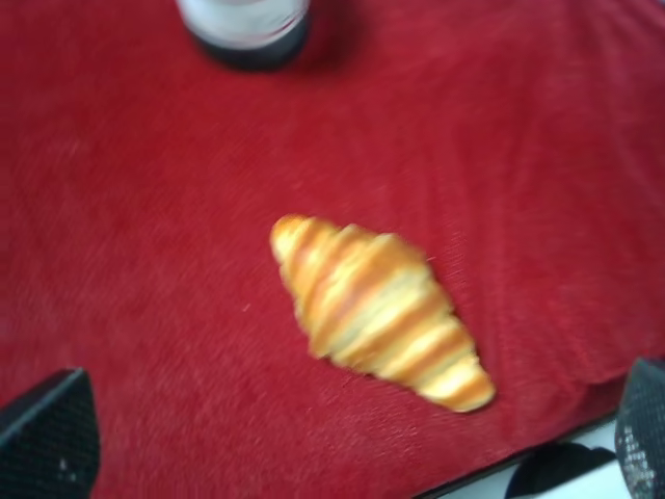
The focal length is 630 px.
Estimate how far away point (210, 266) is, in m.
0.386
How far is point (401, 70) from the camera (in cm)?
43.5
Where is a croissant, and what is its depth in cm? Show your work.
Location: (372, 309)
Opposite edges: (359, 371), (408, 245)
Apparent size = sqrt((408 - 359)^2 + (371 - 245)^2) = 135 px
Real size ≈ 7.6 cm
Distance = focal length * real size / apparent size = 630 * 7.6 / 135 = 35.5 cm
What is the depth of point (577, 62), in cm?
44.5
